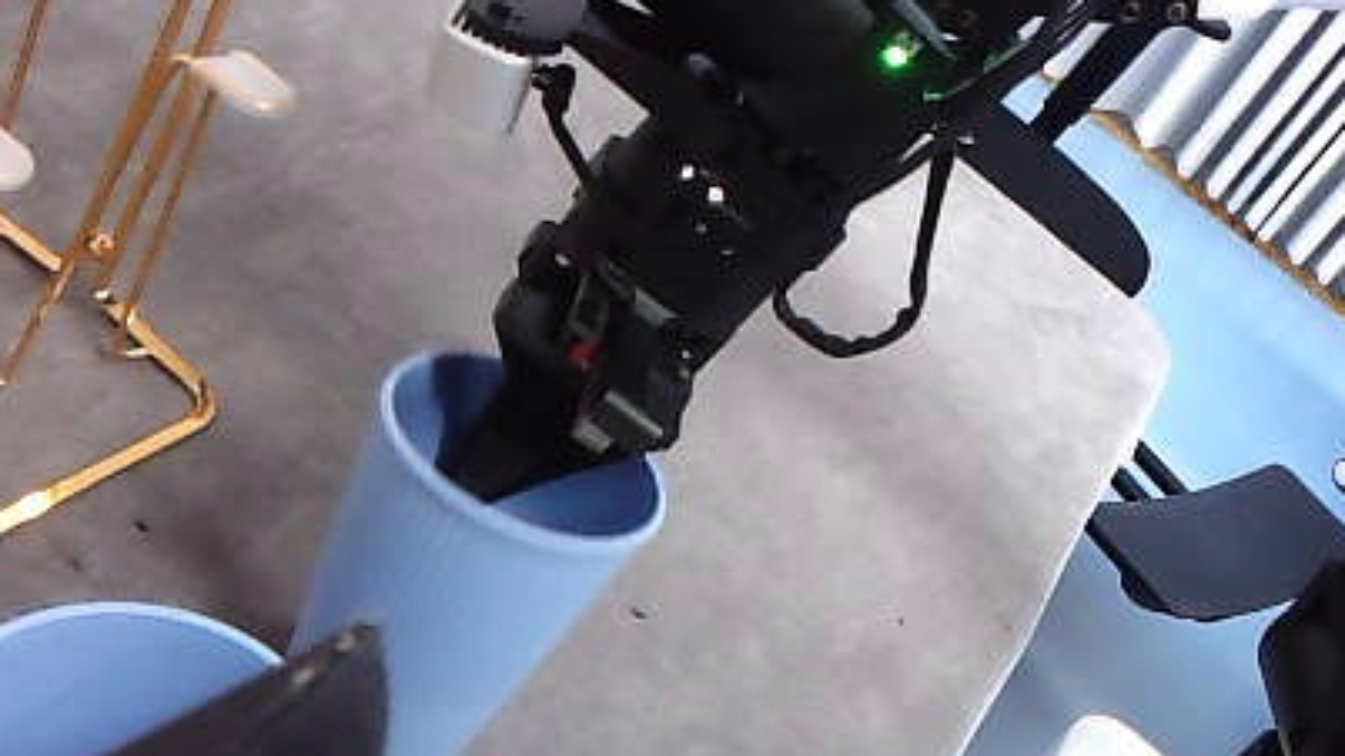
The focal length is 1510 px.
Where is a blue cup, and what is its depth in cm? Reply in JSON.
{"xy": [470, 583], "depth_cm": 38.6}
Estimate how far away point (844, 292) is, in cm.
80.8
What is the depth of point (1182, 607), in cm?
146.3
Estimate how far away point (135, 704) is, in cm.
33.4
